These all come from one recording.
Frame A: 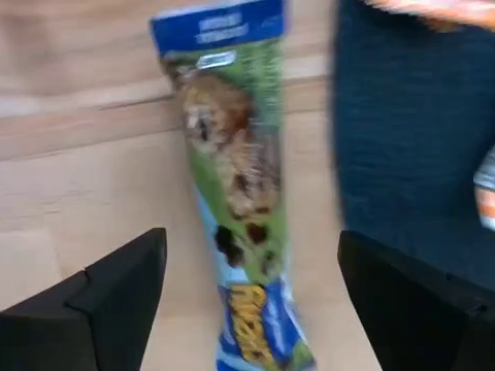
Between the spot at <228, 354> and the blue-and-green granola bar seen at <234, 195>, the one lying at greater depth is the spot at <228, 354>.
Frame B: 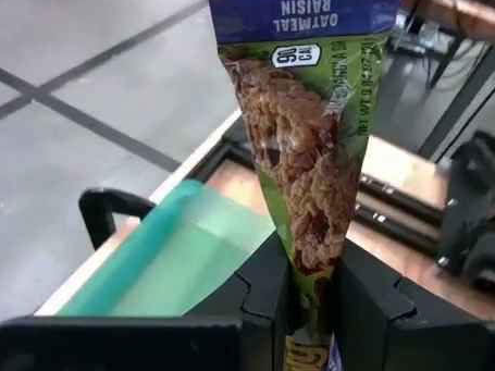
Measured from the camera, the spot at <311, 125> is 78 millimetres away.
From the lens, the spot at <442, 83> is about 2068 millimetres away.
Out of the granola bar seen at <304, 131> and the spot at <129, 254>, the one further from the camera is the spot at <129, 254>.
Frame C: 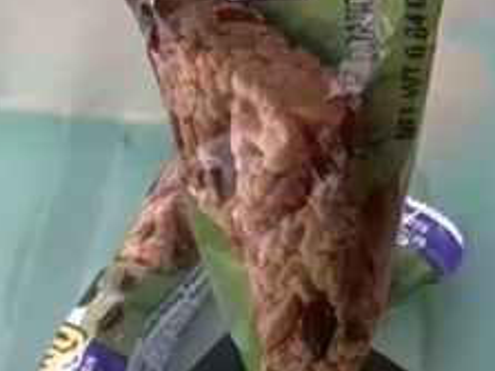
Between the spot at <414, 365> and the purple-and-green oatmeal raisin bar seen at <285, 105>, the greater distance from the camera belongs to the spot at <414, 365>.
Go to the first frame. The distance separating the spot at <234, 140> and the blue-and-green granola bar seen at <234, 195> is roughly 19 millimetres.
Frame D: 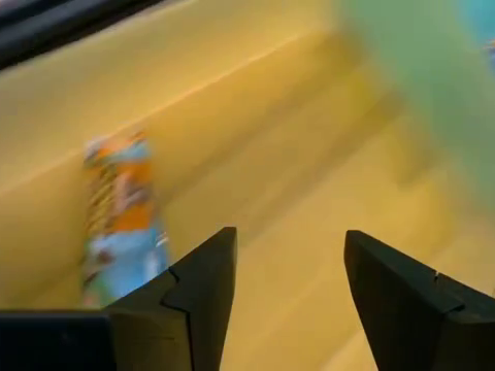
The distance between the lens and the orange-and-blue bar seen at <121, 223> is 152 millimetres.
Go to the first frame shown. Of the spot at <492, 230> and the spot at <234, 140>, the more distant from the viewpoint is the spot at <492, 230>.
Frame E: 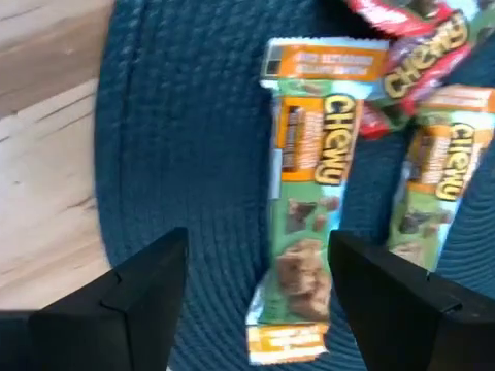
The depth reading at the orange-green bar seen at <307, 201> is 138 millimetres.
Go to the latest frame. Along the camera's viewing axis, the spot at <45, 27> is 101 millimetres out.
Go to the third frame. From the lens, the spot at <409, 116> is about 83 millimetres away.
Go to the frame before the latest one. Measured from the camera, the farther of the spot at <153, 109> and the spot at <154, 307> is the spot at <153, 109>.
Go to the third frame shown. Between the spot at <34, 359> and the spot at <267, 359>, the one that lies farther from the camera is the spot at <34, 359>.
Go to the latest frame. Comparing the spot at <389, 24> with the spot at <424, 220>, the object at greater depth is the spot at <424, 220>.
